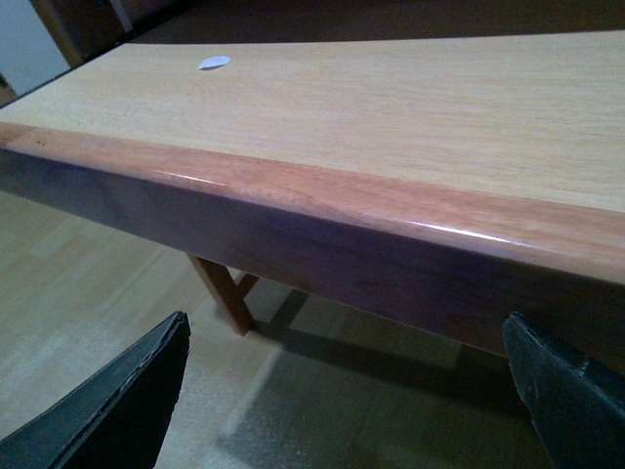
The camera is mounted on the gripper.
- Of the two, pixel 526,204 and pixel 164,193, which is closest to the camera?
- pixel 526,204
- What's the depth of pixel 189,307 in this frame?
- 109.1 cm
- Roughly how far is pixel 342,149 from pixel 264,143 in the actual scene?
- 4.0 cm
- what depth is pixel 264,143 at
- 18.1 cm
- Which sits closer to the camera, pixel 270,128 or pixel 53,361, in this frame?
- pixel 270,128
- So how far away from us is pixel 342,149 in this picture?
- 16.4 cm
